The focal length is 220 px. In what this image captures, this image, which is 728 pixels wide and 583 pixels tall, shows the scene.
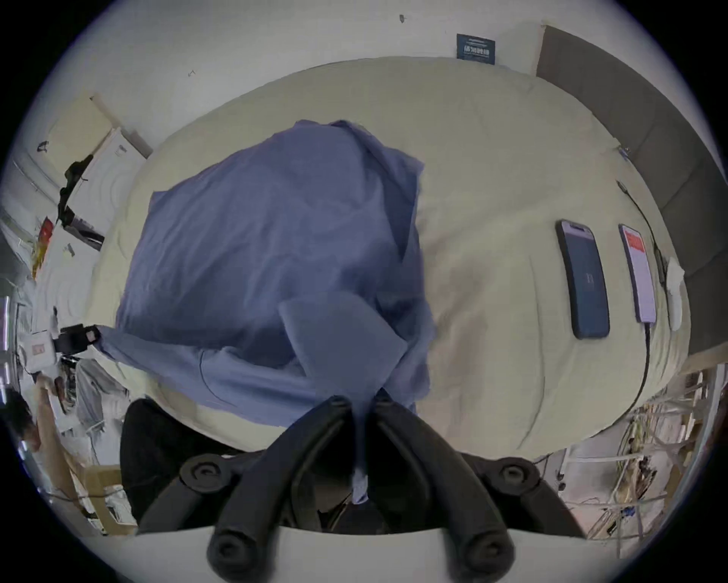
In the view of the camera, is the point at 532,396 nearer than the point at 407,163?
Yes

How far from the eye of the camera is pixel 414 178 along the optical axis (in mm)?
205

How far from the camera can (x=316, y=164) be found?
0.240 m

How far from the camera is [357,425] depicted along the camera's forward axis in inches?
3.34

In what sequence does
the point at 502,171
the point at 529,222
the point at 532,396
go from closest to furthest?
the point at 532,396
the point at 529,222
the point at 502,171

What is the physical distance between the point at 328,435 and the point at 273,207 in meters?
0.259

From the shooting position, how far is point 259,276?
22.7 cm

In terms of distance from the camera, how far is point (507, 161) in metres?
0.231

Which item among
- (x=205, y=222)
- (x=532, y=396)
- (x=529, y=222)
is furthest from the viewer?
(x=205, y=222)

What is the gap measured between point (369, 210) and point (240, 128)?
511mm

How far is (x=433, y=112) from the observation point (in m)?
0.286

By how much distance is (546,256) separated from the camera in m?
0.189

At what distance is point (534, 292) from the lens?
182mm

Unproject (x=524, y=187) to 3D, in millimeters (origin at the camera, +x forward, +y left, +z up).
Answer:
(216, -216, 141)

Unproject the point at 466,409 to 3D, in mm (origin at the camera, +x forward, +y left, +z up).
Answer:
(165, -94, -108)

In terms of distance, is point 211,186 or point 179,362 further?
point 211,186

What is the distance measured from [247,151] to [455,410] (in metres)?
0.474

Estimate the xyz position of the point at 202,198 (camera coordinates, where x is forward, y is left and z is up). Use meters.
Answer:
(0.288, 0.287, 0.166)

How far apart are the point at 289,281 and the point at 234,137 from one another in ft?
1.550

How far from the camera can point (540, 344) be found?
0.167m

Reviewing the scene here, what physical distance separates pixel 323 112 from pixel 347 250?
358mm

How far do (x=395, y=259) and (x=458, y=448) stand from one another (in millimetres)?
190
